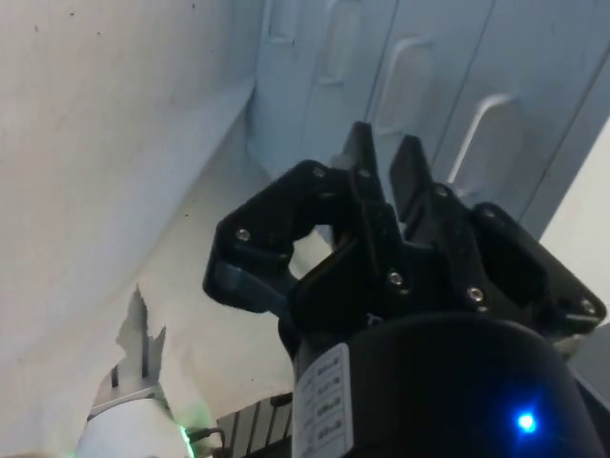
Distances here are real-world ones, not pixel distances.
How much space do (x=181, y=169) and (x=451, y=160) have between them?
0.31m

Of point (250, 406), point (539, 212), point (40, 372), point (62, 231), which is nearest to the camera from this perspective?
point (539, 212)

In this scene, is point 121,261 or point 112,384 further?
point 112,384

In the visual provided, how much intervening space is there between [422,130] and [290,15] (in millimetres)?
185

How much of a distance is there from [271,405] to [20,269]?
0.58 metres

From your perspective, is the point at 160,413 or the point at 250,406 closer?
the point at 160,413

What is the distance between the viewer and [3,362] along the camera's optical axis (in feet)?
2.11

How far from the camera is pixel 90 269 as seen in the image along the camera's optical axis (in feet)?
2.03

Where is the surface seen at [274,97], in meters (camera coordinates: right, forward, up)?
(-0.031, 0.555, 0.135)

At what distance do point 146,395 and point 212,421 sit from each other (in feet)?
0.42

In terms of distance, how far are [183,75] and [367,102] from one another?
198 mm

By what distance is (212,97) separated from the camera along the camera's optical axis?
565 millimetres

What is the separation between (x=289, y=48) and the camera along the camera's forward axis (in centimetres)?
51.2

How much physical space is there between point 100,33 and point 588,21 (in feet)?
1.22

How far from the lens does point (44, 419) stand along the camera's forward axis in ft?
2.37

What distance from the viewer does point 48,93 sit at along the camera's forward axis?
1.600 ft

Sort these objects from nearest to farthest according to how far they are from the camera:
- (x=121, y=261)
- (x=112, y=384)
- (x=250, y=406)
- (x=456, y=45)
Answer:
(x=456, y=45) → (x=121, y=261) → (x=112, y=384) → (x=250, y=406)

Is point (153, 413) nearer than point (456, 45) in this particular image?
No

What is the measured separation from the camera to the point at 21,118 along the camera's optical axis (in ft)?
1.60

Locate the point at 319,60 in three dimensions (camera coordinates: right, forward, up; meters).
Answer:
(0.010, 0.467, 0.143)

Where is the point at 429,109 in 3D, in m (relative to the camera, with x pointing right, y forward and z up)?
(0.079, 0.376, 0.084)

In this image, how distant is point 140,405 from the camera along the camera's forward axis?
790 millimetres

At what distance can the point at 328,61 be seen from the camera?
459mm
